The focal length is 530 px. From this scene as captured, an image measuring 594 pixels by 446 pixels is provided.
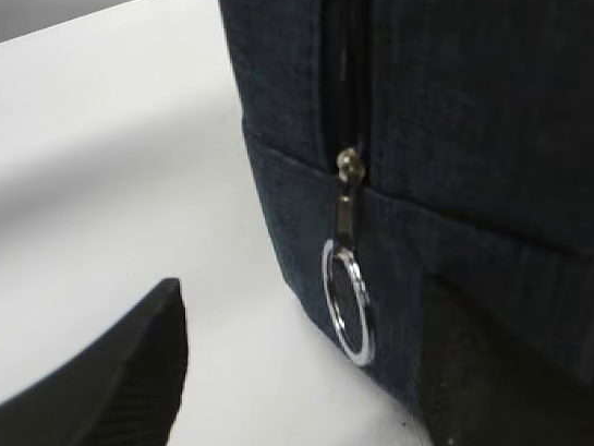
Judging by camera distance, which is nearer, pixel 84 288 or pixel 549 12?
pixel 549 12

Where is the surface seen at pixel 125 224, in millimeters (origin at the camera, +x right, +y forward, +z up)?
(-92, 289, 0)

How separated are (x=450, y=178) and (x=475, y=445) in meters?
0.05

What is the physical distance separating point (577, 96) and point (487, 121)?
0.049ft

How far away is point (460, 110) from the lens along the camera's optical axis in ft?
0.30

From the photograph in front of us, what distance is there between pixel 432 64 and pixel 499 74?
12 millimetres

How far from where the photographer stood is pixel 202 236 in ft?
0.88

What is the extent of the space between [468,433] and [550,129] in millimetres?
50

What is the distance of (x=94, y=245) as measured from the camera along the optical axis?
0.28m

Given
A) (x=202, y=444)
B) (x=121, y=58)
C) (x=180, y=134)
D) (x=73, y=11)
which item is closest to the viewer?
(x=202, y=444)

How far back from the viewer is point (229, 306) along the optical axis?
22.9cm

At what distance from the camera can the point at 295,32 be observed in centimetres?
11.0

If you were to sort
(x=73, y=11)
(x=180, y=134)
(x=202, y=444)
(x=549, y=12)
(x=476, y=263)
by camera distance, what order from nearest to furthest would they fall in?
(x=549, y=12), (x=476, y=263), (x=202, y=444), (x=180, y=134), (x=73, y=11)

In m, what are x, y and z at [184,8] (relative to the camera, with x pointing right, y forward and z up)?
(-0.124, 0.586, 0.237)

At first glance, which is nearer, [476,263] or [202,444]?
[476,263]

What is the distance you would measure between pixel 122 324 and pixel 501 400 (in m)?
0.06

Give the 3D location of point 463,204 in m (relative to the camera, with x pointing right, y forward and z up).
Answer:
(0.032, 0.102, 0.004)

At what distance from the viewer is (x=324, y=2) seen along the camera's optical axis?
0.10 metres

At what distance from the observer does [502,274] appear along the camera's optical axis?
10.2 centimetres

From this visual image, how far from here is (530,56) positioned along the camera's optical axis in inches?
3.06

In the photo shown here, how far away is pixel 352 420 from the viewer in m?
0.18

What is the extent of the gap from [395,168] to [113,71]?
1.386 ft
